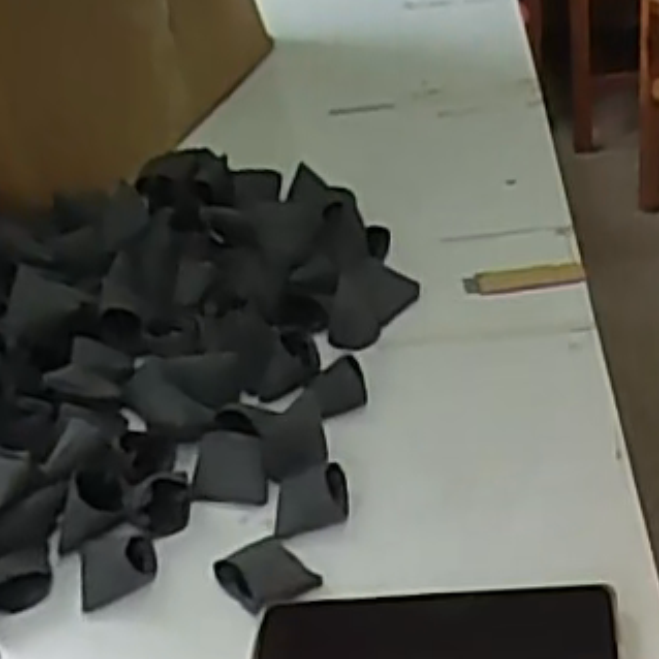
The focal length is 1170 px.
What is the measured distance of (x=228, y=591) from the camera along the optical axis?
562 millimetres

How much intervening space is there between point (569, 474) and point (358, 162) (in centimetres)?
47.5

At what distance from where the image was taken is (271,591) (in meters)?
0.547

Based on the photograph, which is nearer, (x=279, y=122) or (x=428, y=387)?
(x=428, y=387)

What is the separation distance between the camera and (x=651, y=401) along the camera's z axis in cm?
179.0

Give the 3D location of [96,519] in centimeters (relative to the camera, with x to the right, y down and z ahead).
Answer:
(-11.4, 9.4, 58.8)

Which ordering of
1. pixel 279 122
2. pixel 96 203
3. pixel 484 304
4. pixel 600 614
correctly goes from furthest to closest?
pixel 279 122, pixel 96 203, pixel 484 304, pixel 600 614

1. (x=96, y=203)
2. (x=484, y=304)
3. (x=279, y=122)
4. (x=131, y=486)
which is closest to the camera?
(x=131, y=486)

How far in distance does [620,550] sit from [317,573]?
0.146 metres

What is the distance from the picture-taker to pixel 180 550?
1.970 ft

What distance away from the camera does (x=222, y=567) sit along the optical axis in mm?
565

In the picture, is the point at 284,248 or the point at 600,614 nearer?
the point at 600,614

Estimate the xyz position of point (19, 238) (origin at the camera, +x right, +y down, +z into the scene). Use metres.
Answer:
(-0.190, -0.054, 0.771)

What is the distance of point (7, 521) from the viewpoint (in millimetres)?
602

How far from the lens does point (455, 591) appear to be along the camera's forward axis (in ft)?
1.738

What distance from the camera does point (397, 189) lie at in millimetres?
1013

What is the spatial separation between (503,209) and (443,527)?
50.0 centimetres

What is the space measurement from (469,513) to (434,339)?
15.6 cm

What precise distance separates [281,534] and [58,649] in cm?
11.8

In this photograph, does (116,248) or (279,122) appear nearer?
(116,248)

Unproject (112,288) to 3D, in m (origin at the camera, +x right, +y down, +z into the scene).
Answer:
(-0.130, -0.023, 0.744)

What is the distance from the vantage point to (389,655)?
0.519m

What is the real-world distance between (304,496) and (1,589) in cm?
15.1
